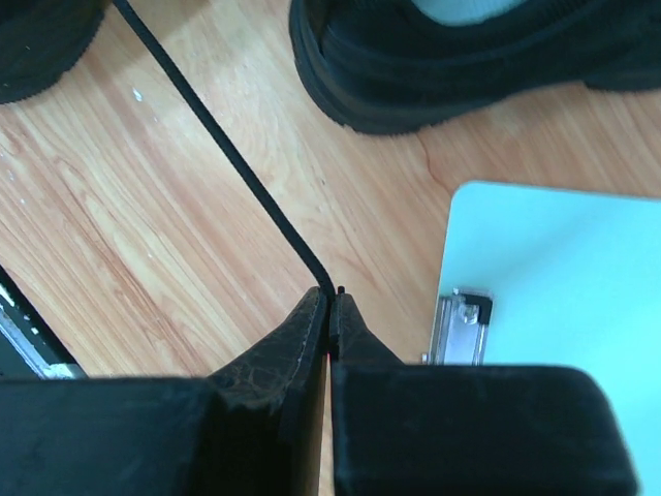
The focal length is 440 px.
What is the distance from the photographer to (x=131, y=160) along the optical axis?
10.15 inches

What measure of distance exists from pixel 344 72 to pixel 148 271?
0.171 m

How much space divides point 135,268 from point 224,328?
64 mm

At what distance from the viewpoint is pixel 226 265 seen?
0.861ft

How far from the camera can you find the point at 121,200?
0.863 feet

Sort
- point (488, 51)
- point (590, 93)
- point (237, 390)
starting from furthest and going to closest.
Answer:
point (590, 93) > point (488, 51) > point (237, 390)

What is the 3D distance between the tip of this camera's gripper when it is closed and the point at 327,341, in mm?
43

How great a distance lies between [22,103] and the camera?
0.852 ft

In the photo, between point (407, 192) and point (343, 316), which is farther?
point (407, 192)

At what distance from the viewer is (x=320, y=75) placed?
7.33 inches

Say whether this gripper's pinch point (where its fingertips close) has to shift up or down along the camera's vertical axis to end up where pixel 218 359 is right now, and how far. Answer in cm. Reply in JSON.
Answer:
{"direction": "down", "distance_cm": 5.1}

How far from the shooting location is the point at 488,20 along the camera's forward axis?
148mm

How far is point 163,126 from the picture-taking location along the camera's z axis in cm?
25.2

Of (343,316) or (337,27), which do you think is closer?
(343,316)

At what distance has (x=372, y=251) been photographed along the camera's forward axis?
0.250 m

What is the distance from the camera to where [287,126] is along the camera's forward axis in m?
0.243

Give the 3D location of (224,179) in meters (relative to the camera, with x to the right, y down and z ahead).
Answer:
(-0.059, -0.039, 0.253)

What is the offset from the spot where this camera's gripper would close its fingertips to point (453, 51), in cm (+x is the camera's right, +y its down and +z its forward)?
(4.4, -8.7, 0.6)

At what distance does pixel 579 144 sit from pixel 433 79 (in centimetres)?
11.0

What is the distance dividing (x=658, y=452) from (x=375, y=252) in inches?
7.96

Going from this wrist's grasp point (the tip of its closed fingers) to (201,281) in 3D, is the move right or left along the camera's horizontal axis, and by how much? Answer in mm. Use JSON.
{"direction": "left", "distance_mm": 76}

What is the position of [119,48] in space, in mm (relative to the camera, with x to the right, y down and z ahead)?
(-116, -110, 246)

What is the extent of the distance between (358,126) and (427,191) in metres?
0.053

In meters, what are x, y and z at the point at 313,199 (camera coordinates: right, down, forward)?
(-0.009, -0.027, 0.249)

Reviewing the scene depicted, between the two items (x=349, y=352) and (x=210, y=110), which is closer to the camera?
(x=349, y=352)

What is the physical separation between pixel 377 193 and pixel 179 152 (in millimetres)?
114

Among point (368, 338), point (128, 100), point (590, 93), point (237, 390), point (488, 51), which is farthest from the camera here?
point (128, 100)
